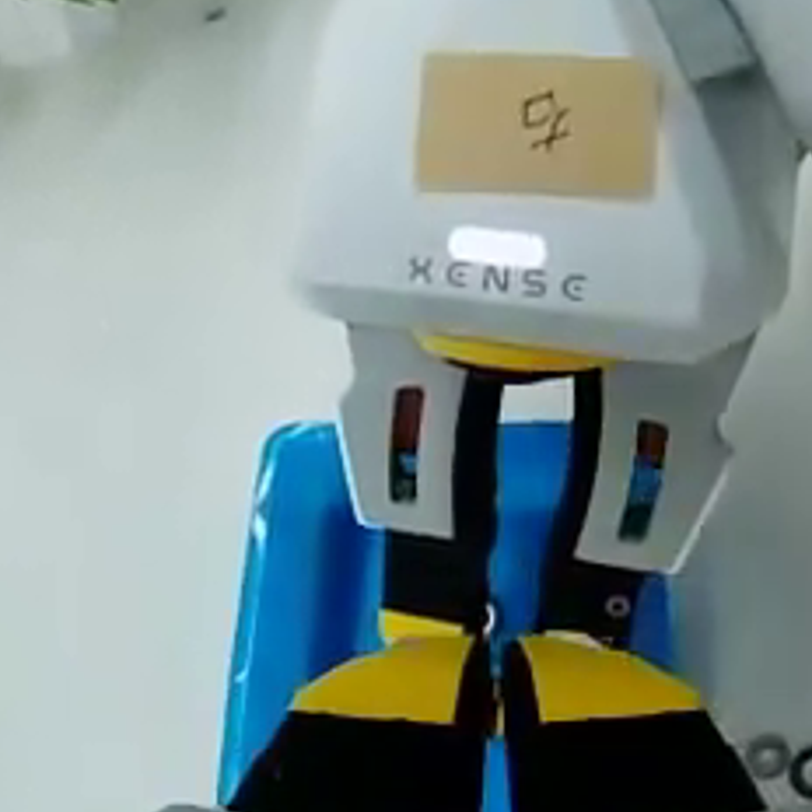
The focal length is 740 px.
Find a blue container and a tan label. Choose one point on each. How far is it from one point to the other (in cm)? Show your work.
Blue container: pixel (309, 561), depth ≈ 23.5 cm
Tan label: pixel (512, 124), depth ≈ 7.9 cm
Gap across the image ≈ 12.4 cm
Depth gap = 23.5 - 7.9 = 15.6 cm
Total distance = √(gap across the image² + depth gap²) = √(12.4² + 15.6²) = 19.9 cm
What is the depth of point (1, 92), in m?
0.472
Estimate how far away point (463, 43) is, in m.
0.080
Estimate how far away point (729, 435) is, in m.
0.277
